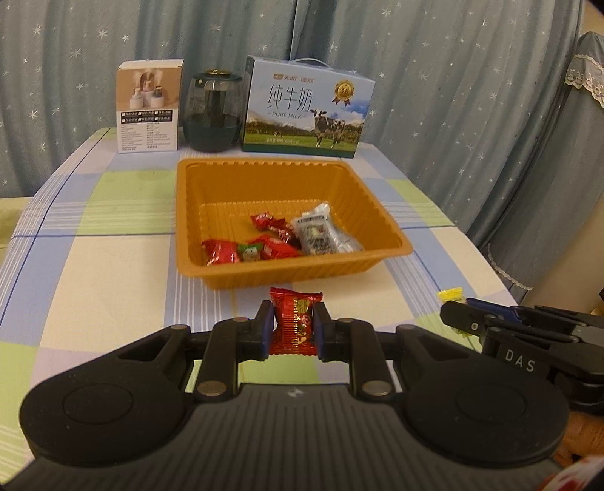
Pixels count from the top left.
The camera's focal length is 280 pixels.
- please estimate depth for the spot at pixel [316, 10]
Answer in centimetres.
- roughly 58.1cm
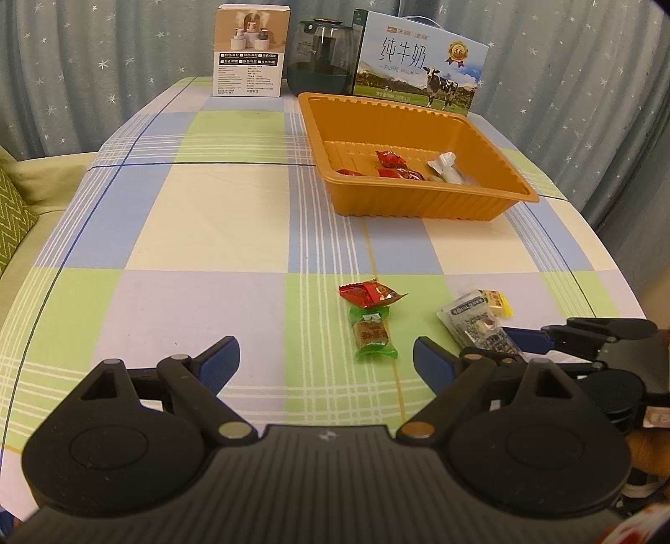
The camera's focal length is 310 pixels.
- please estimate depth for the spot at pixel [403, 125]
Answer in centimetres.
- roughly 42.1cm
